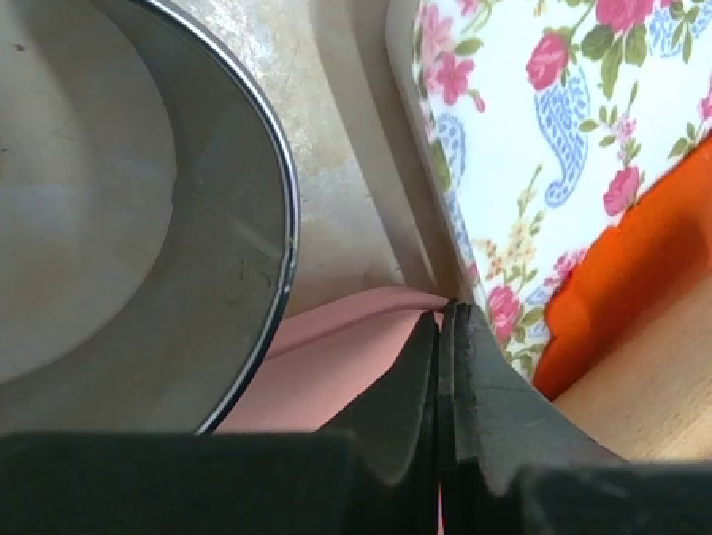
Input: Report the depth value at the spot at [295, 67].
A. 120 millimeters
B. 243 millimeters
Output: A.
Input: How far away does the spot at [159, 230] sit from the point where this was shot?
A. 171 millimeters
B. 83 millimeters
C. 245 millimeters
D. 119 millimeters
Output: D.
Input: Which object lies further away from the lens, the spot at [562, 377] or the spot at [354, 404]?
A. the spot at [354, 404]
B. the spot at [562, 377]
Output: B.
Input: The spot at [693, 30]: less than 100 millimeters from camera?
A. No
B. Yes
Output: A.
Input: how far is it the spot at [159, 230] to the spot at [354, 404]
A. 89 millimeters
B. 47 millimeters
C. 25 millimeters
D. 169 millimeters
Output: B.
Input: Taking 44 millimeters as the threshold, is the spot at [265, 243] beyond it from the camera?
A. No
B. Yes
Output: B.
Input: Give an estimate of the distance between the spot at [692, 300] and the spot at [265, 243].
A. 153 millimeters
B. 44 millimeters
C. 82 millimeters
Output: A.
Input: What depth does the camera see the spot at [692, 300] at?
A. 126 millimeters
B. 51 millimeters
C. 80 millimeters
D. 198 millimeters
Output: D.
